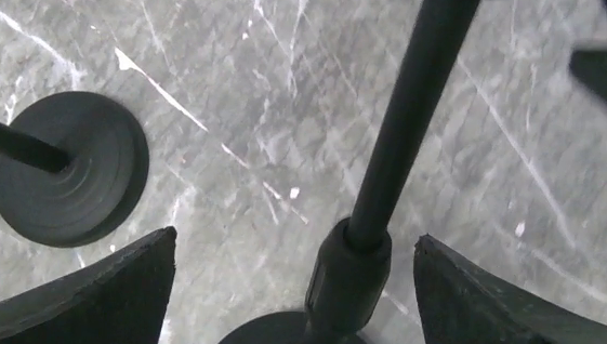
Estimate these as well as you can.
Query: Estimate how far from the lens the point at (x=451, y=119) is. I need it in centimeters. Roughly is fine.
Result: 30 centimeters.
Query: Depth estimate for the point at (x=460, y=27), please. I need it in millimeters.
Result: 96 millimeters.
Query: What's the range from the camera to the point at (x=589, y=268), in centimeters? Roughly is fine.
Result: 27 centimeters.
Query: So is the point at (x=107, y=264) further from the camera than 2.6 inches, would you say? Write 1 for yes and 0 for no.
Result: 1
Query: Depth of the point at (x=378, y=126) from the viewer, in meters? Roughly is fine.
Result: 0.31 meters.
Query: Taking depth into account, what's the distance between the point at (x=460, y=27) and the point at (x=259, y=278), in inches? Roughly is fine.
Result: 9 inches.
